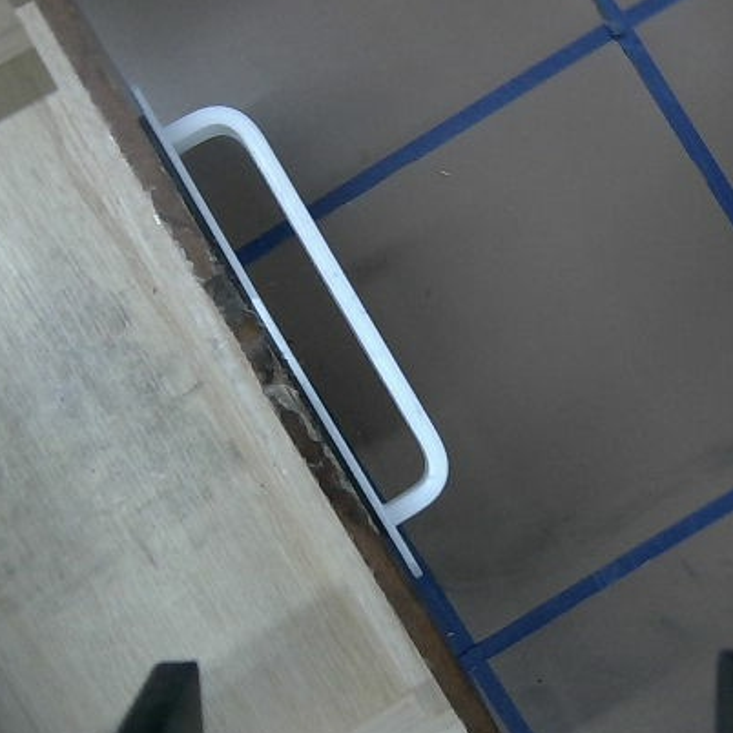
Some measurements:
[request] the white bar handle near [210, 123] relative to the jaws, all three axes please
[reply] 3.0 in to the left, 5.1 in up and 6.1 in forward.
